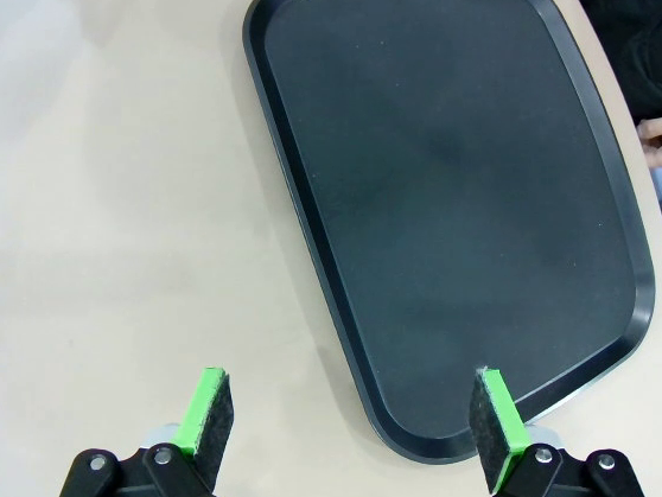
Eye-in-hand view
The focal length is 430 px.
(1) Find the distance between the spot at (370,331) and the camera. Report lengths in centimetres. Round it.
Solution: 25cm or so.
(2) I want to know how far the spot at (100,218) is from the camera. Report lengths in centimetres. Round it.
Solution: 23cm.
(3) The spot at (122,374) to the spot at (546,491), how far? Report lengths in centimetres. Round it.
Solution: Roughly 23cm.
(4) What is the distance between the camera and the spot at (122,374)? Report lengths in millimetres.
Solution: 227mm from the camera.
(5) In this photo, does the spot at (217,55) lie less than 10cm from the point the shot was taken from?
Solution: no
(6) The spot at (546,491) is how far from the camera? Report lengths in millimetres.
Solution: Approximately 75mm.
